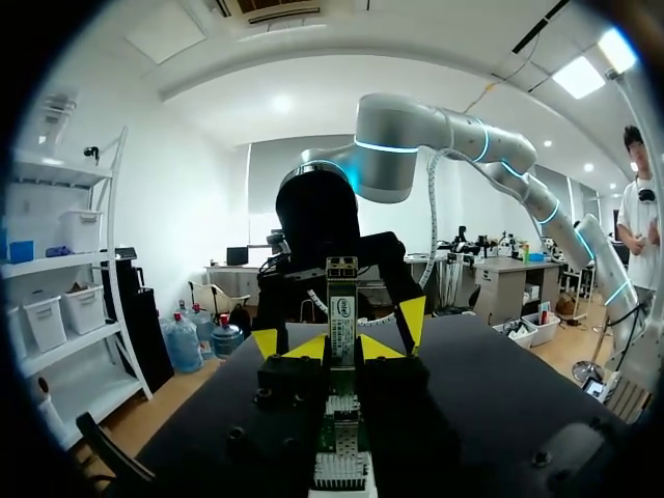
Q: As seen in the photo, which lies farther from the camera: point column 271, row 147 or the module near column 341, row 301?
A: Point column 271, row 147.
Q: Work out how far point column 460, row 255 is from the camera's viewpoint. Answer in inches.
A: 82.9 in.
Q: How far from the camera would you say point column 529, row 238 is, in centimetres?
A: 213.6 cm.
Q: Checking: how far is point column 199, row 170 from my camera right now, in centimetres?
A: 220.8 cm.
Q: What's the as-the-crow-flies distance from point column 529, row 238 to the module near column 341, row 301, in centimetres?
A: 325.6 cm.
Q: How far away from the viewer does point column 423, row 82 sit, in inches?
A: 61.0 in.
